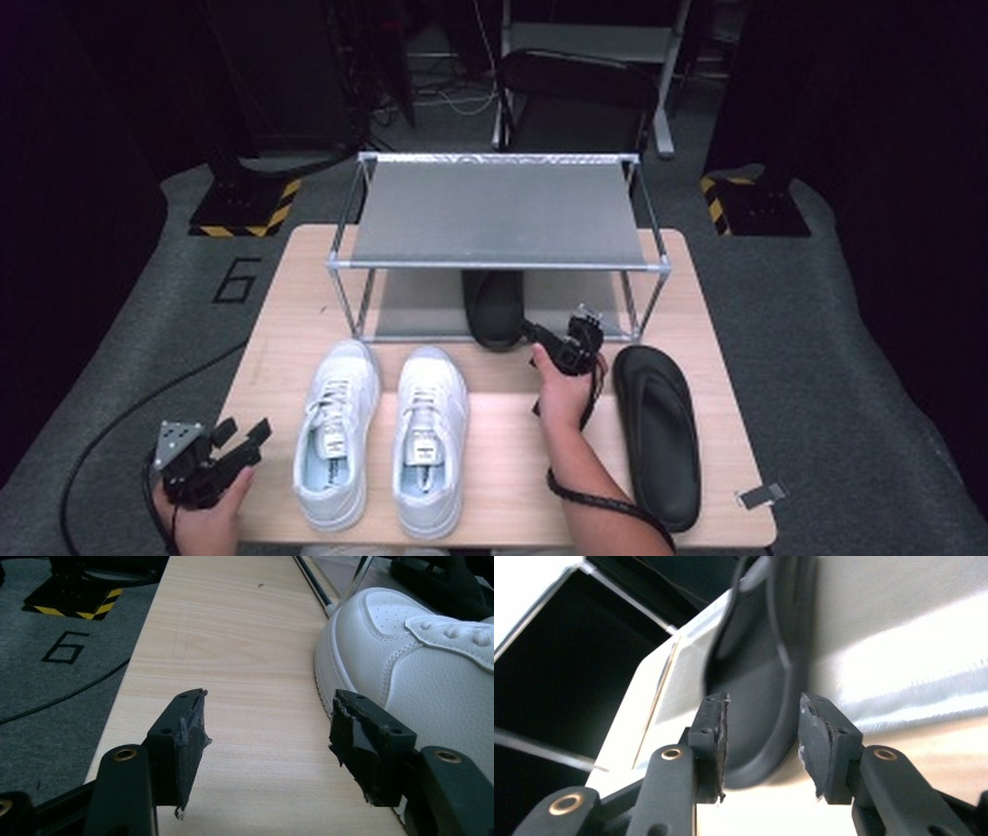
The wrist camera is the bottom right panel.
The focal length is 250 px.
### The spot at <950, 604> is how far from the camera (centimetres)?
13.1 centimetres

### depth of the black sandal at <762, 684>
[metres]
0.166 metres

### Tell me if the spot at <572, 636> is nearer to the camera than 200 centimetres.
yes

